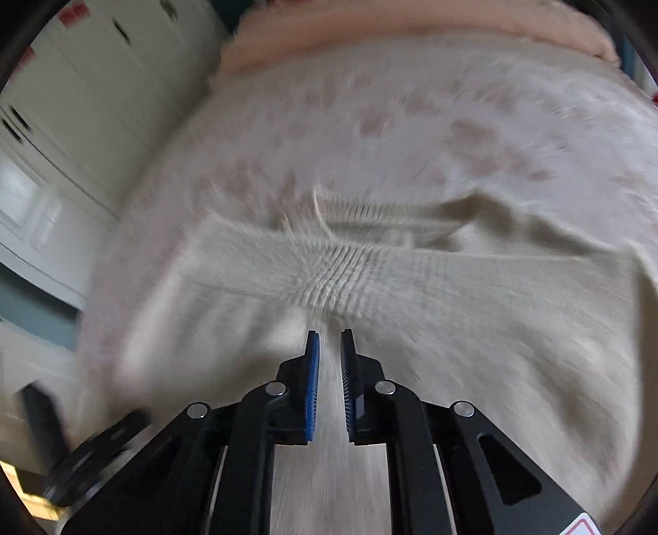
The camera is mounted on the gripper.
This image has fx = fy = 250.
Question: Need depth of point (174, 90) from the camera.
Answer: 93.3cm

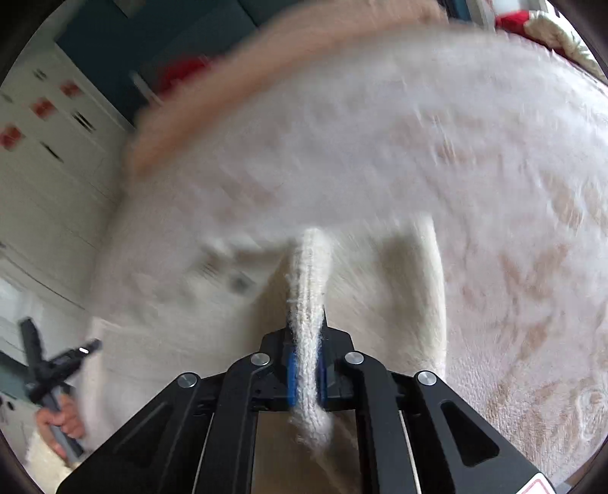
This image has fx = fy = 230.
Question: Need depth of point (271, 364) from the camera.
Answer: 7.8cm

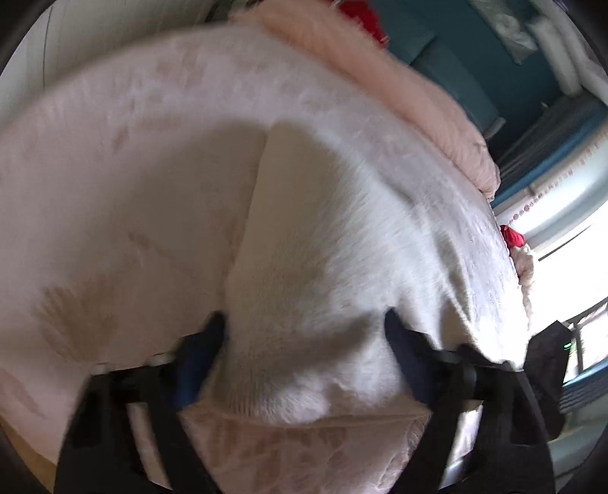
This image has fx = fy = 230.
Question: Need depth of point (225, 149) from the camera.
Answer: 19.4cm

